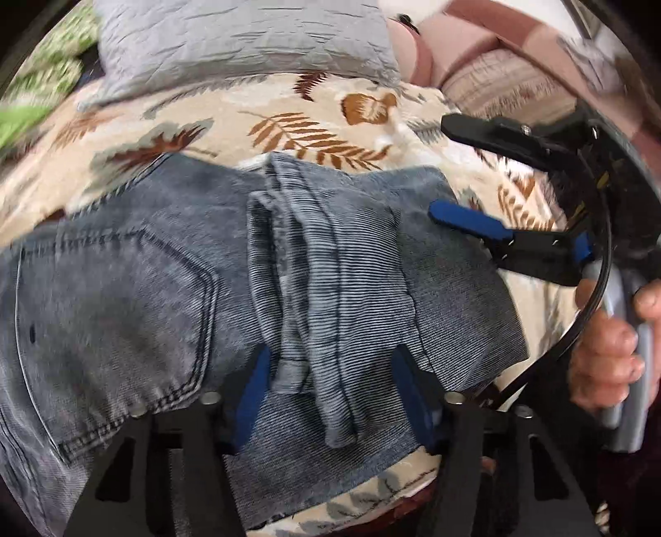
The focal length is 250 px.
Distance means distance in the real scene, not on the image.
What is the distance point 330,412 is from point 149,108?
1.359 feet

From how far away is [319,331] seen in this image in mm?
110

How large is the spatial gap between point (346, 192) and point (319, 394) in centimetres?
10.8

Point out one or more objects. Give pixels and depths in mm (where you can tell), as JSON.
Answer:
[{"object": "cream bedspread", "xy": [231, 120], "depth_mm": 238}, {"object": "folded blue jeans", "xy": [173, 269], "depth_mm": 119}, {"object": "grey quilted pillow", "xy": [243, 41]}]

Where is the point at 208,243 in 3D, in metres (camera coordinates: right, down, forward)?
(-0.069, -0.023, 0.131)

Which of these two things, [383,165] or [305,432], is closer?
[305,432]

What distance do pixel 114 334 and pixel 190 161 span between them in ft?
0.422

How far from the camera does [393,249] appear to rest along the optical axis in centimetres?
13.8

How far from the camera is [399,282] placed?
135 mm

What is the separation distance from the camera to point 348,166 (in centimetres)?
23.0

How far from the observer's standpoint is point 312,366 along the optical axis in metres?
0.108

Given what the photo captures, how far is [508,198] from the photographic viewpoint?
0.322 metres

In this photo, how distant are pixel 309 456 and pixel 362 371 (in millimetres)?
50

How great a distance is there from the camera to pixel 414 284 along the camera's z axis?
140 mm

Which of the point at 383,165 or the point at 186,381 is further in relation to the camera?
the point at 383,165

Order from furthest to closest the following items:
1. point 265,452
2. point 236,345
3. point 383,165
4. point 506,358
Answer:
1. point 383,165
2. point 506,358
3. point 236,345
4. point 265,452

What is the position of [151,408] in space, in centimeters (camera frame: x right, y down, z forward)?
(-8.5, 5.9, 8.8)

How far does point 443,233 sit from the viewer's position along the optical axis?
16.0 cm
